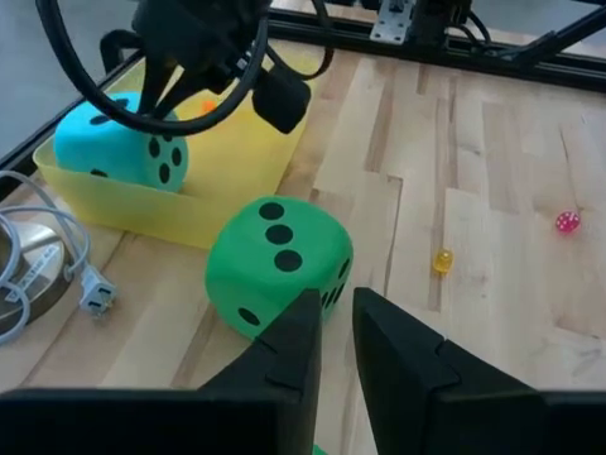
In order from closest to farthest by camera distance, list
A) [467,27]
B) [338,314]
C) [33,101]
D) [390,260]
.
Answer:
[338,314], [390,260], [467,27], [33,101]

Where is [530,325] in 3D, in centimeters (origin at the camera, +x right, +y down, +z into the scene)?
(17.4, 7.5, 31.0)

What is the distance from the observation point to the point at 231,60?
28.1 cm

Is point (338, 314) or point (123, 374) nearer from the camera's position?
point (123, 374)

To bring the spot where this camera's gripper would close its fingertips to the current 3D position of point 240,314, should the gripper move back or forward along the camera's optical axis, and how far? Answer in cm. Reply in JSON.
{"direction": "forward", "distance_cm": 15.7}

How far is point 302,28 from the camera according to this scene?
24.77 inches

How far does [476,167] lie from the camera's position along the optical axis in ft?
1.450

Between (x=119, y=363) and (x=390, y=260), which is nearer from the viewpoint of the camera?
(x=119, y=363)

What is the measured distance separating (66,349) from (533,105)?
1.938ft

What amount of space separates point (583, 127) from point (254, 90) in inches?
17.59

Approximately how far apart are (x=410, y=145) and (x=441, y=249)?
16.4 centimetres

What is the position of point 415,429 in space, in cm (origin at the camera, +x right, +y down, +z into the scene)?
(1.8, 3.2, 6.5)

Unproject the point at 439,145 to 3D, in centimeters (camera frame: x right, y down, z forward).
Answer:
(15.6, -9.3, 46.6)

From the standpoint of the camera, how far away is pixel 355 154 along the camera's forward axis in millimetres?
446

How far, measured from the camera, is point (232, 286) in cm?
24.6

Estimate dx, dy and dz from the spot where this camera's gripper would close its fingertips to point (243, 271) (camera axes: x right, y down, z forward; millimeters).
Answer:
(-45, 5, 130)

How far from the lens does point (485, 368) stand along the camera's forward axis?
6.4cm

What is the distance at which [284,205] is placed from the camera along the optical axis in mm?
272

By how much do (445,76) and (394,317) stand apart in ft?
1.903

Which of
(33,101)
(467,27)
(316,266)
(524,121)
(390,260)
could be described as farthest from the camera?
(33,101)

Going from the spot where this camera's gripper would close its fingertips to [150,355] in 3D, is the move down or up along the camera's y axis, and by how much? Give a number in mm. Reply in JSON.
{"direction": "down", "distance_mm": 68}

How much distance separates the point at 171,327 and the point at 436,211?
25.8 centimetres

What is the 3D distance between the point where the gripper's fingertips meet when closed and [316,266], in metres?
0.132

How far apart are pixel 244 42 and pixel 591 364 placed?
33.3cm

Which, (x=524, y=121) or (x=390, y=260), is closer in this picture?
(x=390, y=260)

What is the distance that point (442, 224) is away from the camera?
1.245ft

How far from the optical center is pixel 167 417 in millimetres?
34
